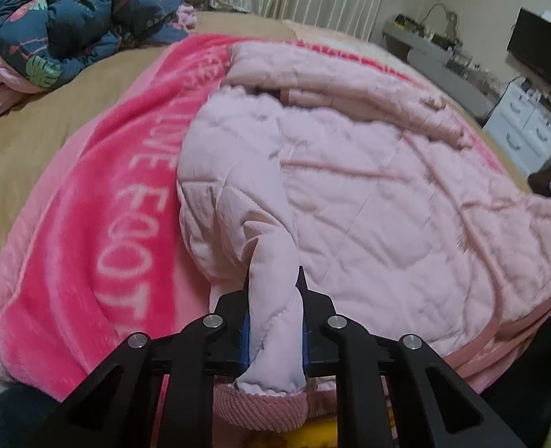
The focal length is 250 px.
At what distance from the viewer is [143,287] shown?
5.82 inches

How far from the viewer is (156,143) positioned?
0.798ft

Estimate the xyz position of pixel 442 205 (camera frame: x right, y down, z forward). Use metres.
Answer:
(0.185, -0.019, 0.226)

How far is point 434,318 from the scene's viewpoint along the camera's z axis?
145mm

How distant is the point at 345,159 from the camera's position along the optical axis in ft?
0.777

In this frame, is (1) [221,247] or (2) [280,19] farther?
(2) [280,19]

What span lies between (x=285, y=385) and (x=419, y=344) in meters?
0.044

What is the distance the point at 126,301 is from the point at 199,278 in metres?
0.055

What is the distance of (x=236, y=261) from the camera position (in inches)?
4.91

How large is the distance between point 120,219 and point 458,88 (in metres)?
2.169

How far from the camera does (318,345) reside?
0.072m

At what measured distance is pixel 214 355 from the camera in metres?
0.067

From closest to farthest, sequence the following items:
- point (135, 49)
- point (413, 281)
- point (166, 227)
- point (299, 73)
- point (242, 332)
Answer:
point (242, 332) < point (413, 281) < point (166, 227) < point (299, 73) < point (135, 49)

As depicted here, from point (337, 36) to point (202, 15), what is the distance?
823 millimetres

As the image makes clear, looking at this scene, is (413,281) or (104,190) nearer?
(413,281)

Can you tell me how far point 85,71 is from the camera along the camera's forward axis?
0.411 metres

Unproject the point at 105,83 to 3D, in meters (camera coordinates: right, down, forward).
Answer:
(-0.367, -0.298, 0.371)

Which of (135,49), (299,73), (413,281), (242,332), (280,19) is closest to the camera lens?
(242,332)

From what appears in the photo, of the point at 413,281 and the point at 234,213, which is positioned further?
the point at 413,281

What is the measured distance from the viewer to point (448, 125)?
34.3 cm

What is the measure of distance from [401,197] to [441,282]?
8.6 centimetres

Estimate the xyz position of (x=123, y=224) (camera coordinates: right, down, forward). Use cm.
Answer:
(-12.2, 0.1, 17.1)

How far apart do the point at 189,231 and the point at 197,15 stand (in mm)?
1569
